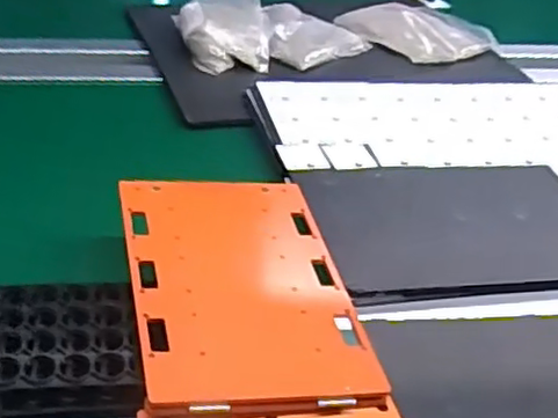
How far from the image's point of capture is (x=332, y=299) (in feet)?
1.805

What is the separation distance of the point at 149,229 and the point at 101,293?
0.062 metres

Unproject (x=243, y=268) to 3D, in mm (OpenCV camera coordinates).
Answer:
(-27, 45, 560)

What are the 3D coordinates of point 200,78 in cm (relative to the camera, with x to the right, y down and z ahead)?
(-9.8, -16.2, 91.1)

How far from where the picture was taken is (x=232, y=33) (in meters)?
0.944

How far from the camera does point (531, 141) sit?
86.2 centimetres

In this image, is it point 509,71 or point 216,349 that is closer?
point 216,349

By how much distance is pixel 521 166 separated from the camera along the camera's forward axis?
0.818 metres

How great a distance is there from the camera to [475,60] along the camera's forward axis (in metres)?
1.053

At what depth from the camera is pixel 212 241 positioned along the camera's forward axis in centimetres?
57.5

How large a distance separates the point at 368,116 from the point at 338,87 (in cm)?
6.4

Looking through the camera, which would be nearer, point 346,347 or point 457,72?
point 346,347

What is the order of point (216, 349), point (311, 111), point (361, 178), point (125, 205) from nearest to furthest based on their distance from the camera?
point (216, 349), point (125, 205), point (361, 178), point (311, 111)

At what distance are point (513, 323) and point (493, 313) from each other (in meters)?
0.017

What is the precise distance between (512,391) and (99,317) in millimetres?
303

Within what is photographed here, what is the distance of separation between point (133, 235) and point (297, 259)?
0.128 m

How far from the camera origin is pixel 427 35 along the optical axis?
1.048 meters

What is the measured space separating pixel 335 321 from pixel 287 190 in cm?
15.4

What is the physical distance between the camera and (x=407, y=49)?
1009 mm

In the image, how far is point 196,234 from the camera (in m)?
0.576

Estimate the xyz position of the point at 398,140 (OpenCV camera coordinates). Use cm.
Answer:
(12.8, -7.4, 82.0)

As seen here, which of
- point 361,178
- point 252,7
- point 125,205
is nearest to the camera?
point 125,205

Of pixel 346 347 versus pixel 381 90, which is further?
pixel 381 90
